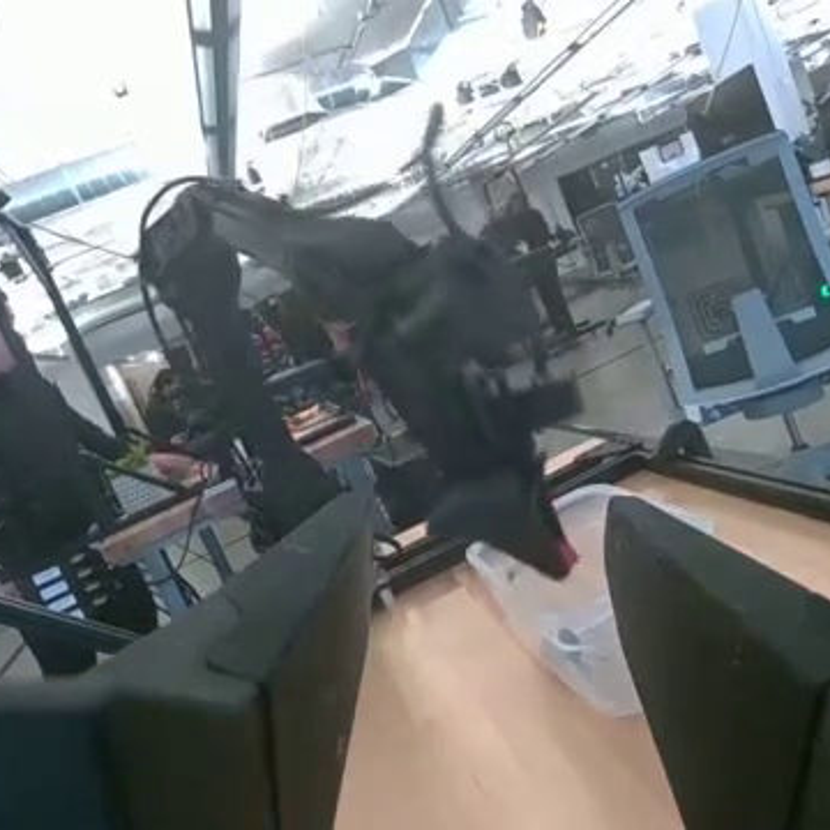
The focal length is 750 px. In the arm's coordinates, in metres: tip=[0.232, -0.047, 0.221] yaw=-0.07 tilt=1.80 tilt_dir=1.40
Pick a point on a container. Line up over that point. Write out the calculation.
Container: at (584, 665)
Where the gripper would land: below the image
Gap right in the image ≈ 0.007 m
Gap up in the image ≈ 0.300 m
Image right, in the arm's axes = (cos(yaw), sin(yaw)) = (cos(-0.07), sin(-0.07)) = (0.998, -0.070)
Image up, in the arm's axes = (-sin(yaw), cos(yaw)) = (0.070, 0.998)
Move = gap right × image right + gap up × image up = 0.007 × (0.998, -0.070) + 0.300 × (0.070, 0.998) = (0.028, 0.299) m
New position = tip + move = (0.232, -0.047) + (0.028, 0.299) = (0.260, 0.252) m
Distance to move = √(0.028² + 0.299²) = 0.300 m
Already lined up (within 0.02 m)? 0.300 ≥ 0.02, so no
